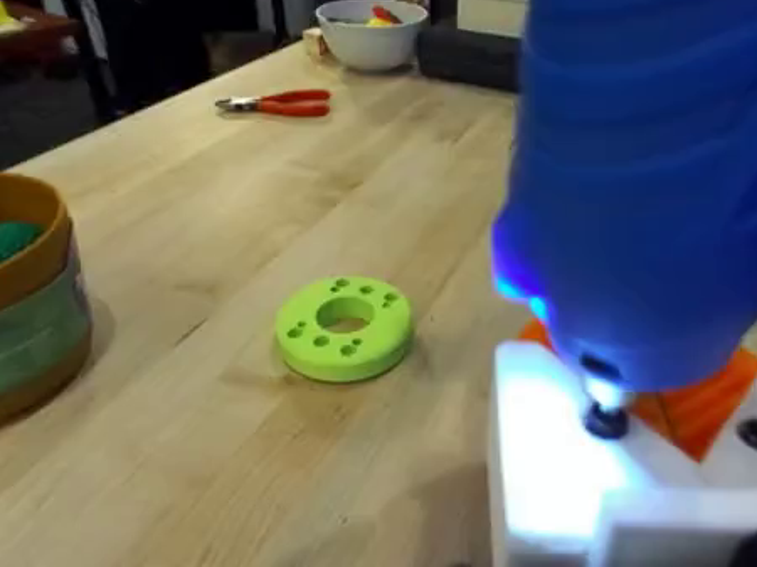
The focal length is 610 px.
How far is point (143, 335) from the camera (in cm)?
40.9
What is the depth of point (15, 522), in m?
0.298
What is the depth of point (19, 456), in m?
0.328
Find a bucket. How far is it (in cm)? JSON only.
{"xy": [0, 325], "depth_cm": 31.3}
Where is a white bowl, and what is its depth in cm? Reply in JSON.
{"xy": [369, 31], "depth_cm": 79.0}
